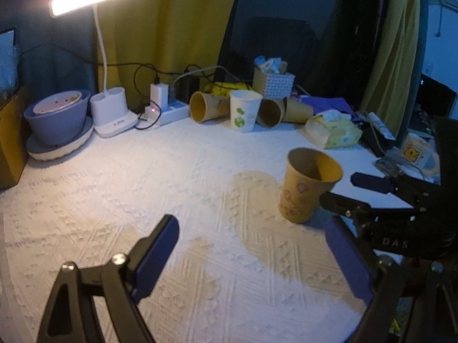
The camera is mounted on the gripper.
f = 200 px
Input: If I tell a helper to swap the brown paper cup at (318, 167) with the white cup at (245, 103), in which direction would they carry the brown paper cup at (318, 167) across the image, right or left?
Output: left
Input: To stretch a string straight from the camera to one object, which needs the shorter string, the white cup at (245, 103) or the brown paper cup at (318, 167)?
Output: the brown paper cup
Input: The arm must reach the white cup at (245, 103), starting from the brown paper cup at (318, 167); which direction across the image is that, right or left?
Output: left
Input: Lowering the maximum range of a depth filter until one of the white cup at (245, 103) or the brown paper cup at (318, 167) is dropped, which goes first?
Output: the white cup
